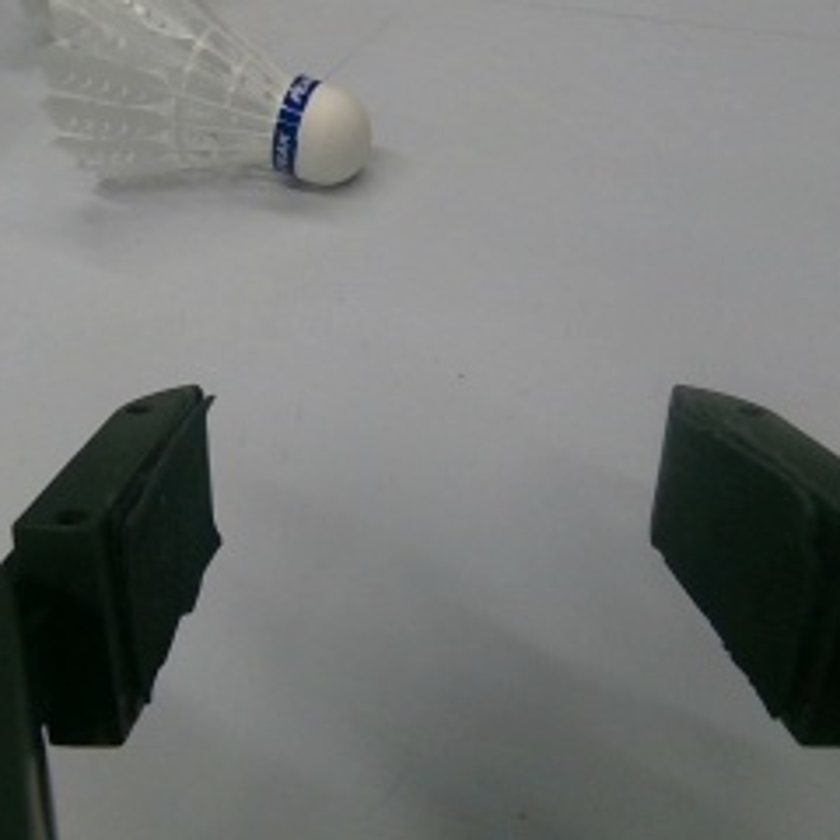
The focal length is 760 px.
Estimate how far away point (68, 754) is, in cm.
12.0
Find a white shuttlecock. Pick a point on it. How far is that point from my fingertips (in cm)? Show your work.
Where the fingertips would meet: pixel (433, 464), depth ~ 11.2 cm
White shuttlecock: pixel (169, 99), depth ~ 19.3 cm
Ahead = object depth - fingertip depth = 19.3 - 11.2 = 8.1 cm
Right of the fingertips ~ -6.0 cm
Down from the fingertips ~ -8.8 cm
Distance = sqrt(ahead**2 + right**2 + down**2) = sqrt(8.1**2 + (-6.0)**2 + (-8.8)**2) = 13.4 cm
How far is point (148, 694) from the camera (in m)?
0.075
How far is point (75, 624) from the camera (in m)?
0.068
